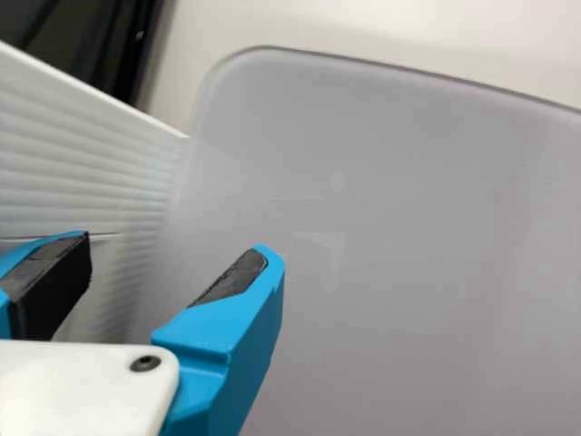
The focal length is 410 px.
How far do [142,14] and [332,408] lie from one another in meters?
1.080

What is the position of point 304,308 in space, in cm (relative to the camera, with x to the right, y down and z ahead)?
(0.9, 5.4, 24.2)

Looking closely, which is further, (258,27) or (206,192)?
(258,27)

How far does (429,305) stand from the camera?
0.747ft

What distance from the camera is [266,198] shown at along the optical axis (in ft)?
0.821

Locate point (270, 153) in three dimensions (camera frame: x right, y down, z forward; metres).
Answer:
(-0.012, -0.039, 0.252)

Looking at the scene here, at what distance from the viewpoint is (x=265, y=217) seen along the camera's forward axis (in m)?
0.249

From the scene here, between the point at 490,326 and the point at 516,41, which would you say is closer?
the point at 490,326

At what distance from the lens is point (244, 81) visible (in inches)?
10.22

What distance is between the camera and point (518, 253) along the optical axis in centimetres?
21.9

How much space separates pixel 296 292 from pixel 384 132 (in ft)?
0.353

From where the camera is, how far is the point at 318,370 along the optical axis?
241 mm

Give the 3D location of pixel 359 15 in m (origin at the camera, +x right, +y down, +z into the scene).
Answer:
(0.140, -0.410, 0.837)

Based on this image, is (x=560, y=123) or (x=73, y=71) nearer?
(x=560, y=123)

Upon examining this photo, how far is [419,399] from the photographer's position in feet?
0.745

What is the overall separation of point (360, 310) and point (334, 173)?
81 millimetres

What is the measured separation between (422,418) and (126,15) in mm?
1114

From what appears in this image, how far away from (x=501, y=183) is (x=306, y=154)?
0.110 metres

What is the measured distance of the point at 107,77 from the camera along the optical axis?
1.036 meters

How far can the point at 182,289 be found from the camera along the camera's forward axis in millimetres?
261

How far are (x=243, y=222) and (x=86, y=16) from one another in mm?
903
